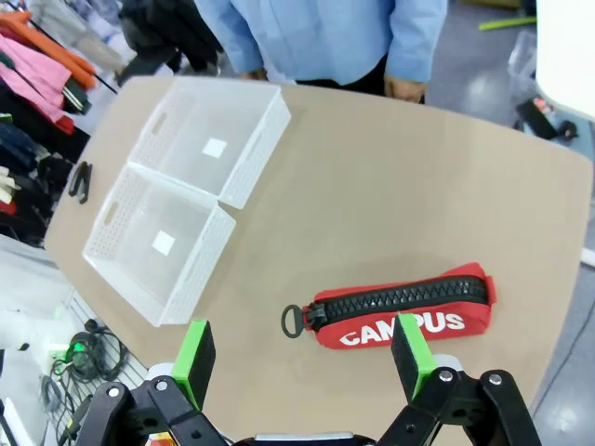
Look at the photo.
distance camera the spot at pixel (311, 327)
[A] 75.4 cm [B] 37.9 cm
B
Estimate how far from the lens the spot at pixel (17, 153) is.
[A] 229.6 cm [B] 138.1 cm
B
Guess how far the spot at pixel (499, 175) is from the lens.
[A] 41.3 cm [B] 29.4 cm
A
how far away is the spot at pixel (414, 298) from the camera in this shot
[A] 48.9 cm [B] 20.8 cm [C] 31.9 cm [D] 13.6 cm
C
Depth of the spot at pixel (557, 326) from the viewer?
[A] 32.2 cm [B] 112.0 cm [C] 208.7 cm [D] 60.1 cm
A
